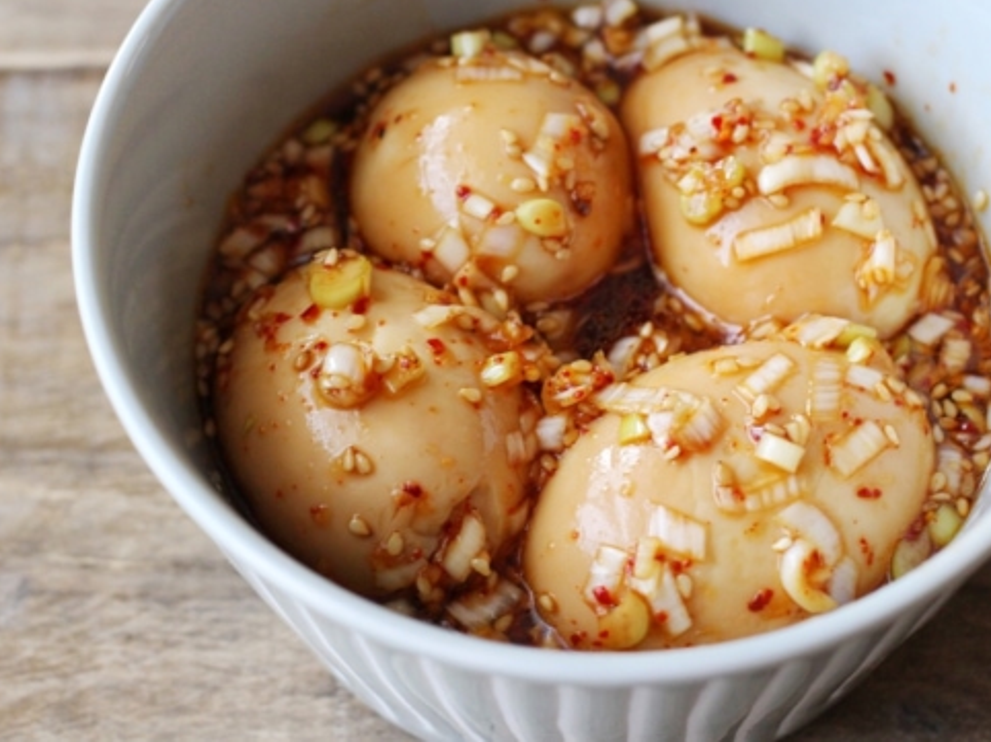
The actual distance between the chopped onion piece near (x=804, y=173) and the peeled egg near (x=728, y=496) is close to 2.0 inches.
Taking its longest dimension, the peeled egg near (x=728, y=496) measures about 2.1 inches.
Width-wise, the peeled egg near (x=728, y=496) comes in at 1.4 inches.
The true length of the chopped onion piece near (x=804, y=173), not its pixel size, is 0.5 inches.
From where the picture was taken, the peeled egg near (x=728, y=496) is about 11.4 inches away.
